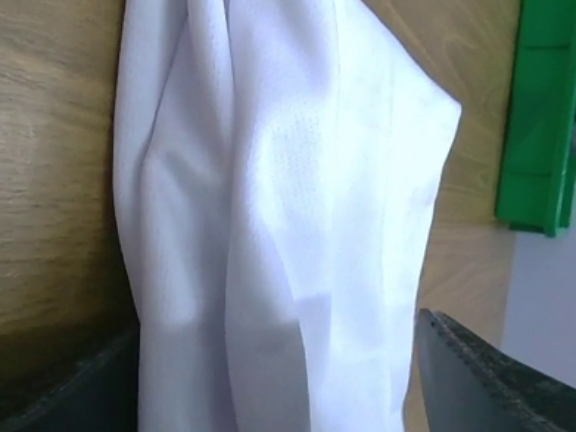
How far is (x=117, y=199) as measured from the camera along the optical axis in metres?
0.131

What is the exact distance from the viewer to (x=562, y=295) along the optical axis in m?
0.769

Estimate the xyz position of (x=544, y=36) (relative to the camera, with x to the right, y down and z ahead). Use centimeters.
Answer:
(25.2, -17.6, 56.7)

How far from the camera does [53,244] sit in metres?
0.124

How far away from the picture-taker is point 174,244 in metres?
0.125

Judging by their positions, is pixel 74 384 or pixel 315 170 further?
pixel 315 170

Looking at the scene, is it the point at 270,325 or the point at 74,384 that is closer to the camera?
the point at 74,384

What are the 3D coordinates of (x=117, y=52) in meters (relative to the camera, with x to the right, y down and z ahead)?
(-0.038, -0.037, 0.135)

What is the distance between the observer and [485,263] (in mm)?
579

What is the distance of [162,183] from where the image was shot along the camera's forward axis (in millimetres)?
126

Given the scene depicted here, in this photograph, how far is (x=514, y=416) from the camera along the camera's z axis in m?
0.080

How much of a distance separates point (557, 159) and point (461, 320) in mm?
185

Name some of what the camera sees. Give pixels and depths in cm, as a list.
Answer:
- white t-shirt (279, 238): 13.2 cm

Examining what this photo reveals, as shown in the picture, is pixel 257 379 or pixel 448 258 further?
pixel 448 258

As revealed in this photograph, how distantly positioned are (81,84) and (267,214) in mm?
48

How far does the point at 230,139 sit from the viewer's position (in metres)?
0.125

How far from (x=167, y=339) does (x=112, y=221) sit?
33 mm

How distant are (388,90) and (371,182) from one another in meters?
0.033
